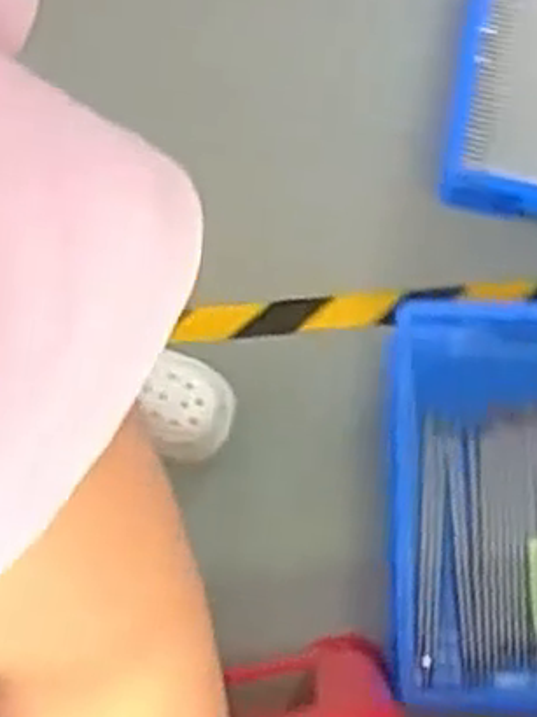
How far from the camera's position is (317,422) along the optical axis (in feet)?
4.29

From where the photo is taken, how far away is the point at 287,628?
4.081 ft

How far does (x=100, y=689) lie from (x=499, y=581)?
1032mm

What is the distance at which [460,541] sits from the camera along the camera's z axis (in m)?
1.32

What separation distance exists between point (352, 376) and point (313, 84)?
375 millimetres

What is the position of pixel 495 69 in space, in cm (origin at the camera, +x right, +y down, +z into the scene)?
(27.2, -34.6, 141.0)

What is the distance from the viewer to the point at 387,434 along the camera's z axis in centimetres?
129.3

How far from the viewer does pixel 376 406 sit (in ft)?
4.30

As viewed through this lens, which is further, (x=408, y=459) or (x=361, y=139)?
(x=361, y=139)

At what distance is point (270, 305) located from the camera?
1.36 m

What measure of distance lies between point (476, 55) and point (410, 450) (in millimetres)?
486

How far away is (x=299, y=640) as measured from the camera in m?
1.24

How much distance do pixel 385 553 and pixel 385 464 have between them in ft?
0.32

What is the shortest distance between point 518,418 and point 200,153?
48.1cm

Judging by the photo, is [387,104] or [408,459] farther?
[387,104]

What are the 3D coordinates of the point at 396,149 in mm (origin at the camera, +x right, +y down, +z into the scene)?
(152, -249, 1419)

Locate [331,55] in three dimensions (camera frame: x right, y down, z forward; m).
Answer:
(0.077, -0.373, 1.456)

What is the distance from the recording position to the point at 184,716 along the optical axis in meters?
0.32

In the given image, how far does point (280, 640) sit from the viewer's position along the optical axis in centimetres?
124.2

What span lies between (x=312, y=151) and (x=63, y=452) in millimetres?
1243
